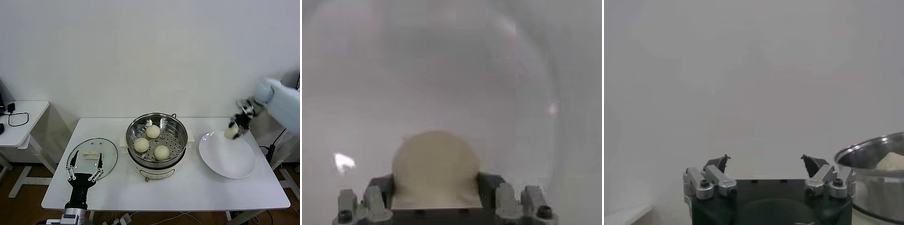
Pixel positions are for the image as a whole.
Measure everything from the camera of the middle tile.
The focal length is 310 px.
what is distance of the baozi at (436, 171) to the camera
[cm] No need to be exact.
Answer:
About 22 cm
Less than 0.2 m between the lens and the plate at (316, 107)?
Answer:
Nope
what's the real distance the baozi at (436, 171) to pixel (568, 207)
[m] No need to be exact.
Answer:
About 0.23 m
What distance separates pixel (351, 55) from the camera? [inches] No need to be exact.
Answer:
About 13 in
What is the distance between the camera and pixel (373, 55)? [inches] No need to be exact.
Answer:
About 13 in
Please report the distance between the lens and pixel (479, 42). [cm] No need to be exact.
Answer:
About 35 cm
